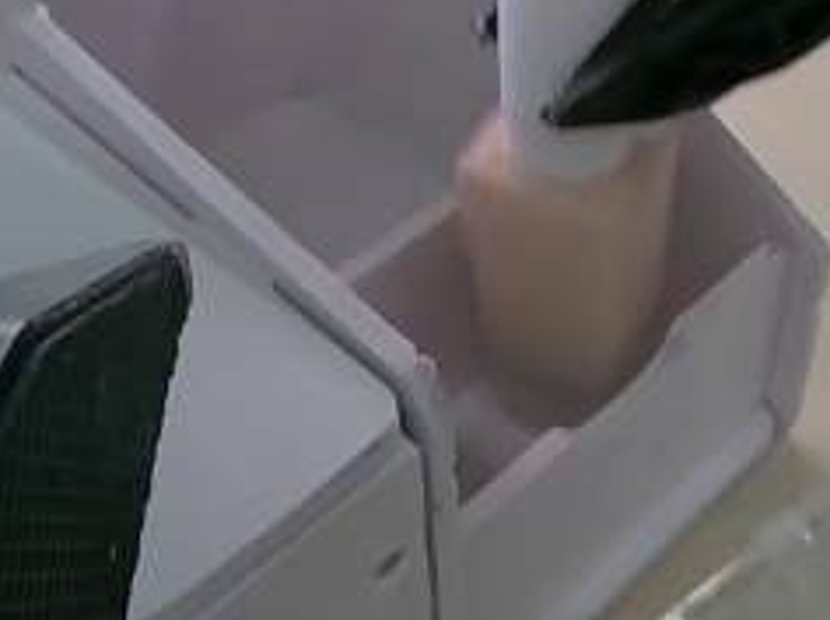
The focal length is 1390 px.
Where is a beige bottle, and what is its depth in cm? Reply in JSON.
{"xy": [562, 208], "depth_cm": 27.0}
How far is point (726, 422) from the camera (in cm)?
30.9
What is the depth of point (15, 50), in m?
0.243
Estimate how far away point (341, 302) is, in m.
0.207
